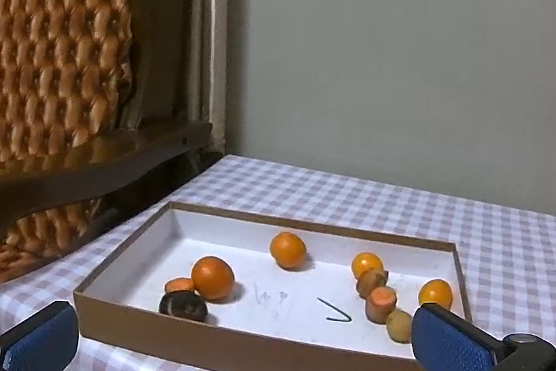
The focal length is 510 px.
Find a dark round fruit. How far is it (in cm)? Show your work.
Pixel: (184, 304)
Endpoints: (161, 299), (207, 309)
Size in the image = √((207 - 161)² + (309 - 299)²) = 47 px
Real size ≈ 4.0 cm
Depth = focal length · real size / size in the image = 510 · 4.0 / 47 = 43.4 cm
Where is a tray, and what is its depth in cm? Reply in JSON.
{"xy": [289, 348], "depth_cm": 35.7}
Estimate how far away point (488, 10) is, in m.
0.694
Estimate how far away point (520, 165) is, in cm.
73.4
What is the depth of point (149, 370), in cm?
38.0
